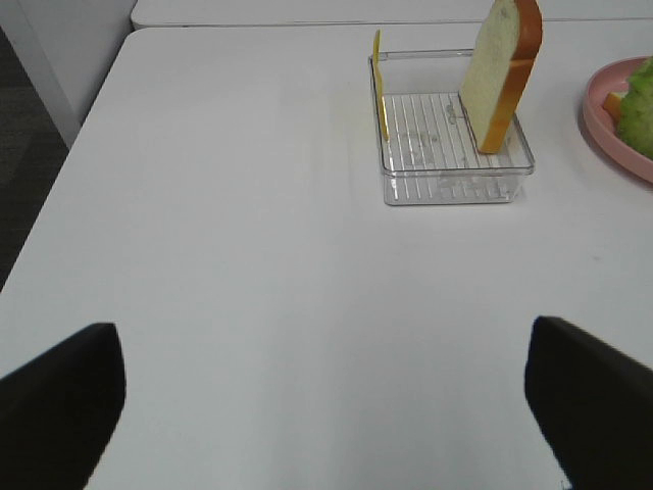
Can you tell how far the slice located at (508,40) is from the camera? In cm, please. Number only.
44.9
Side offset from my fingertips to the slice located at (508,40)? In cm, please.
right by 16.8
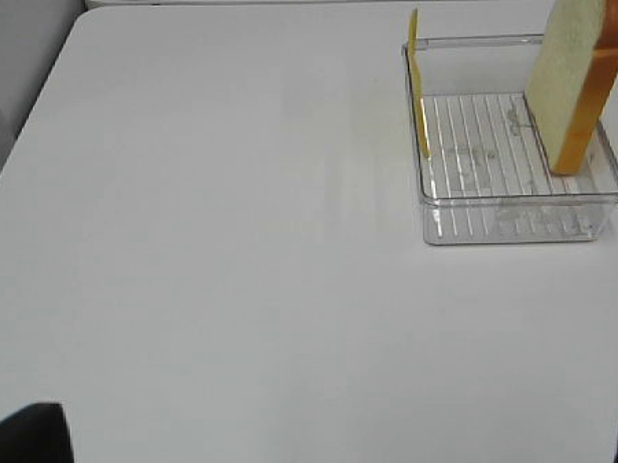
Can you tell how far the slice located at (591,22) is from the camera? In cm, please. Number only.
44.8
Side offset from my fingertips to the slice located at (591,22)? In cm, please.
right by 16.8
